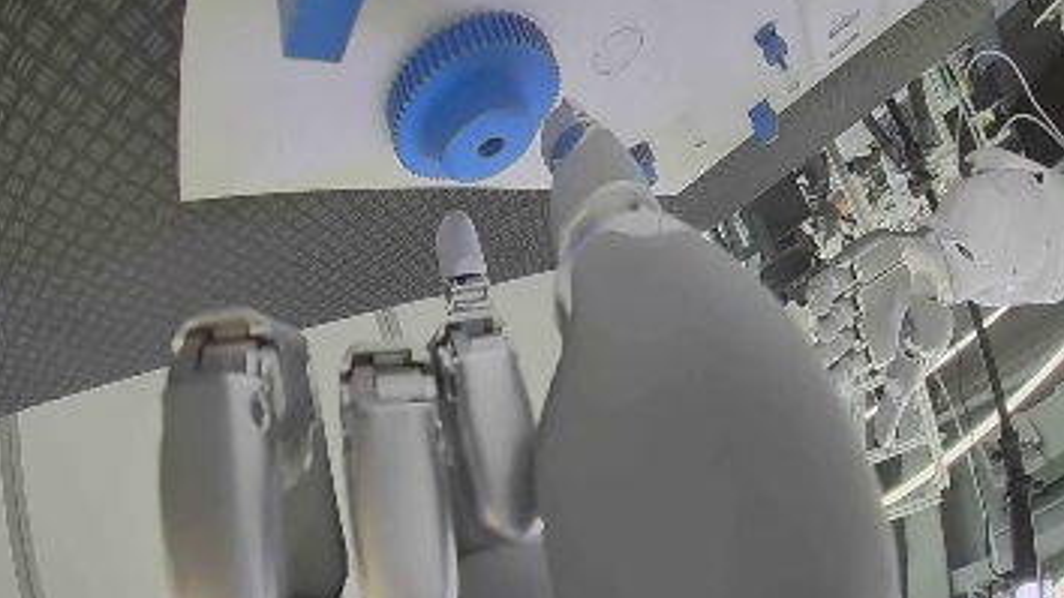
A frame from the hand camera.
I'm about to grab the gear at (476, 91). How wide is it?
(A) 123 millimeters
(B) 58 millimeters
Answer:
B
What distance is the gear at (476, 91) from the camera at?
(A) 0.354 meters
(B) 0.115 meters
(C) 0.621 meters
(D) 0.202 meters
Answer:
B
